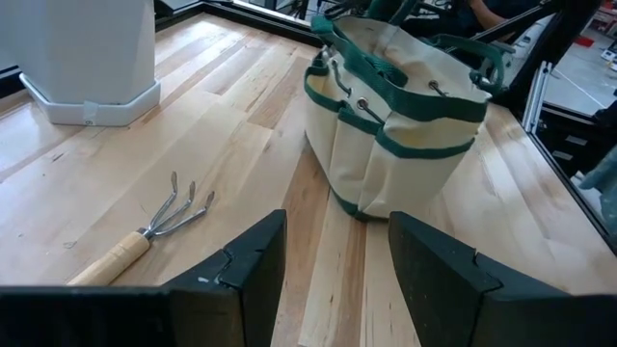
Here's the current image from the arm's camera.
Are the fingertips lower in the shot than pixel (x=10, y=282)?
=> no
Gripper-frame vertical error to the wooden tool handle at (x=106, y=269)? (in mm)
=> 74 millimeters down
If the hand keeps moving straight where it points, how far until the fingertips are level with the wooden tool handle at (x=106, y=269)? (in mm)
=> about 77 millimeters
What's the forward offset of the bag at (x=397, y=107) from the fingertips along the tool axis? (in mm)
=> about 134 millimeters
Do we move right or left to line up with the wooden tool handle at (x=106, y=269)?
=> left
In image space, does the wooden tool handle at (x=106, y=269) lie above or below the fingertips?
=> below
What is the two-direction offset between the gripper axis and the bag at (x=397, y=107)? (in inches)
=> 2.1 inches right, 1.0 inches up
